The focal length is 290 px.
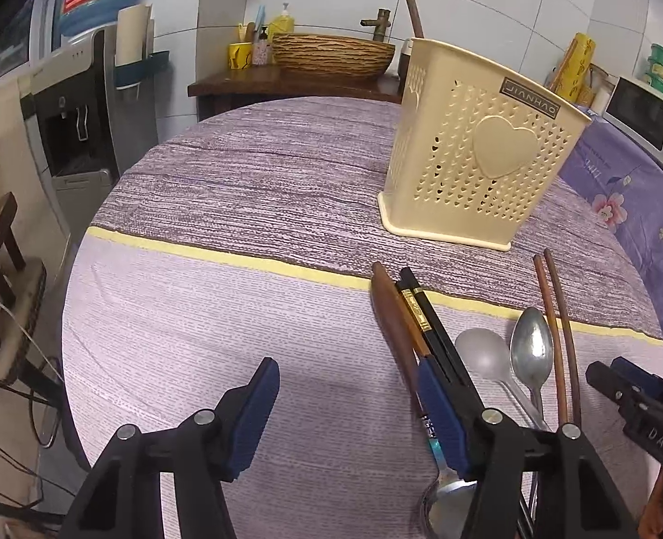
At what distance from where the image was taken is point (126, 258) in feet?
0.600

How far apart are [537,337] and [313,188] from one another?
8.90 inches

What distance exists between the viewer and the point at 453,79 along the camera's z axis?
134 millimetres

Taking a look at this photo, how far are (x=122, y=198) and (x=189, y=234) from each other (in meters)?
0.118

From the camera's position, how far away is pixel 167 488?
91mm

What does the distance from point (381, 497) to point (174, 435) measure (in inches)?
3.90

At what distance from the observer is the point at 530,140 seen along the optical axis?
0.154 m

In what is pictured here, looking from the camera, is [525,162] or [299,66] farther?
[299,66]

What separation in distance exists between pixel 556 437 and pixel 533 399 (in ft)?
0.393

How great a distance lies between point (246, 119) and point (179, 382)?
389 mm

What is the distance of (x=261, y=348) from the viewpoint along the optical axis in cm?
15.3

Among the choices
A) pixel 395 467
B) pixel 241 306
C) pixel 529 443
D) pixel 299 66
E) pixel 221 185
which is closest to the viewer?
pixel 529 443

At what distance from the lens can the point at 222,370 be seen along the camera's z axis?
0.140m

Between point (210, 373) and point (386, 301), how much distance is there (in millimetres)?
112

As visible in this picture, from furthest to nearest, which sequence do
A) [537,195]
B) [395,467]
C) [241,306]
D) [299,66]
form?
[299,66] > [537,195] > [241,306] > [395,467]

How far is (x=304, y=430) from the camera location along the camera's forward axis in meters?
0.125

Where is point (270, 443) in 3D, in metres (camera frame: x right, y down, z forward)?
(-0.031, 0.083, 0.118)

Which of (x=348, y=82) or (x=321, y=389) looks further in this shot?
(x=348, y=82)

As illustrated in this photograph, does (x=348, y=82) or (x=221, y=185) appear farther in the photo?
(x=348, y=82)

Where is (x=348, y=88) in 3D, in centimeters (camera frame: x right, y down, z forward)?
(3.7, -47.8, 64.8)

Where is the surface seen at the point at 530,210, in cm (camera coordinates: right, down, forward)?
(17.4, -5.6, 20.6)

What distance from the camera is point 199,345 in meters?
0.148

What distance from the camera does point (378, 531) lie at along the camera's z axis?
90 mm
